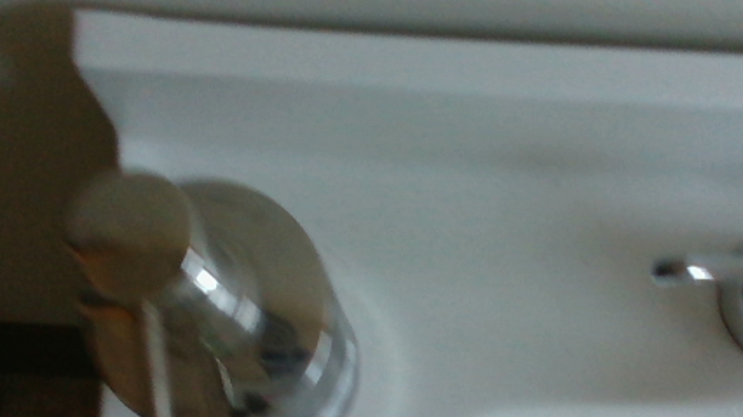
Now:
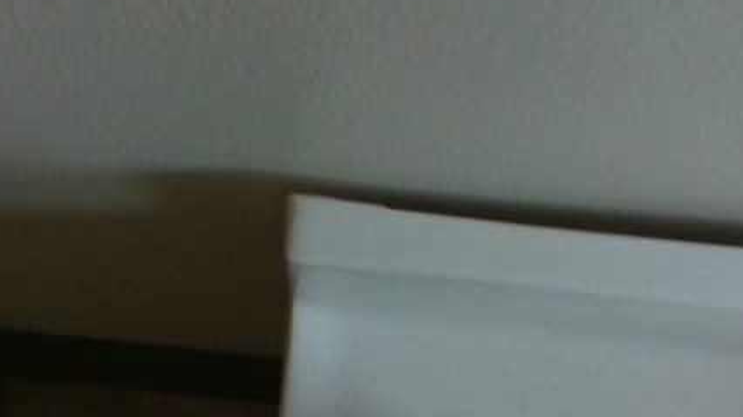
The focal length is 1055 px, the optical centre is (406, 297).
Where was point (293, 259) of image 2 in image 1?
[81, 63]
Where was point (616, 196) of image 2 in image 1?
[350, 7]
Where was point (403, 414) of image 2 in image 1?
hidden
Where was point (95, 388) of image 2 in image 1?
[85, 380]
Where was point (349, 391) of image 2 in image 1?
hidden
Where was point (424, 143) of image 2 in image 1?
out of view
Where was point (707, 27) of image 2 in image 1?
out of view
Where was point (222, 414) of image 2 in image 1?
hidden
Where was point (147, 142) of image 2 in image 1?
out of view
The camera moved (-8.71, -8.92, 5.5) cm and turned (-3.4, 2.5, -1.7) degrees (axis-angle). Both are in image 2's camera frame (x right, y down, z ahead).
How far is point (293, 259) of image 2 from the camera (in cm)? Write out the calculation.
In image 1: (81, 63)
Lens distortion: small
Corrected for the turn = (81, 63) rotated by (3.4, -2.5, 1.7) degrees = (33, -18)
Shift in y = -18 − 259 = -277 px
Pixels from centre = -18 − 297 = -315 px
Depth = (focal length × move down − pixels from centre × move ahead) ÷ shift = (1055 × (-8.92) − (-315) × 5.5) ÷ (-277) = (-9410.6 − (-1732.5)) ÷ (-277) = -7678.1 ÷ (-277) = 27.7 cm
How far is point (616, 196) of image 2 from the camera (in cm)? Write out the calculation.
In image 1: (350, 7)
Lens distortion: small
Corrected for the turn = (350, 7) rotated by (3.4, -2.5, 1.7) degrees = (312, -65)
Shift in x = 312 − 616 = -304 px
Pixels from centre = 312 − 406 = -94 px
Depth = (focal length × move right − pixels from centre × move ahead) ÷ shift = (1055 × (-8.71) − (-94) × 5.5) ÷ (-304) = (-9189.05 − (-517)) ÷ (-304) = -8672.05 ÷ (-304) = 28.5 cm
